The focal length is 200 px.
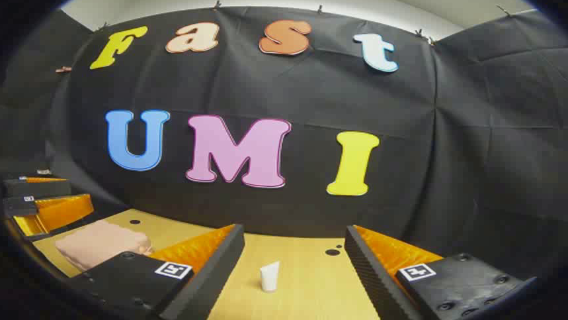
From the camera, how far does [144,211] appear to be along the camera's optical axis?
0.746 m

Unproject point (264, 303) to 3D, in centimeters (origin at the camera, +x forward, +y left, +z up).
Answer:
(39.6, 6.2, -44.1)

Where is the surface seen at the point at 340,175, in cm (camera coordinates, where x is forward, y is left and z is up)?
(72.1, -20.7, -6.4)

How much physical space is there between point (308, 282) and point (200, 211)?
523mm

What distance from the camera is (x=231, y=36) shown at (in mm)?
653

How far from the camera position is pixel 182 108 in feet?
2.262

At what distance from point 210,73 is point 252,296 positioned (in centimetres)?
87.8

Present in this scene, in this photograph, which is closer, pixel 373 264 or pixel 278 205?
pixel 373 264

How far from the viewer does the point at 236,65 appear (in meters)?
0.664

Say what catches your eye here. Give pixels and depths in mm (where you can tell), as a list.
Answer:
- wooden table (306, 305): 393 mm
- white tube (268, 276): 409 mm
- small pink suitcase (98, 242)

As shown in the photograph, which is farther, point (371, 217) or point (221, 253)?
point (371, 217)

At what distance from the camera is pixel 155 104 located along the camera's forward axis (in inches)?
26.93

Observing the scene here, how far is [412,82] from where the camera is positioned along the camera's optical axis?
0.666 m

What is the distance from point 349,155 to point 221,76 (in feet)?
1.941

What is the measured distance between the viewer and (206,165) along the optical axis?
2.344 ft

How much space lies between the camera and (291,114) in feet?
2.279

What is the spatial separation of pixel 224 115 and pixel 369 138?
21.56 inches
